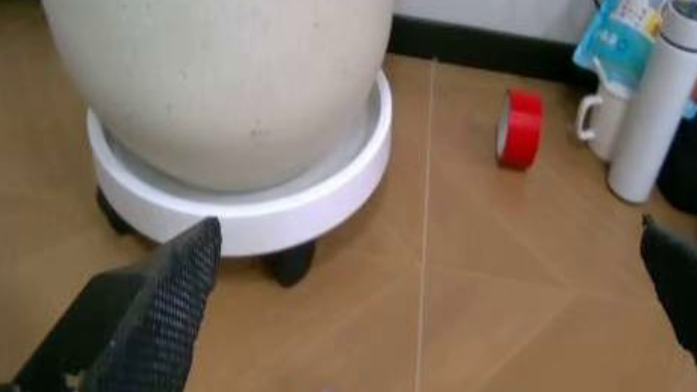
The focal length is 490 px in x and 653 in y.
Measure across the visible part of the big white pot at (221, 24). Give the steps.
Physical size ≈ 33.6 cm
Edges: (50, 24), (389, 24)
Size in the image = 389 - 50 = 339 px
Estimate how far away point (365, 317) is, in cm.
58.8
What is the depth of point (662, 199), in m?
0.756
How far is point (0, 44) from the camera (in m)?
0.887
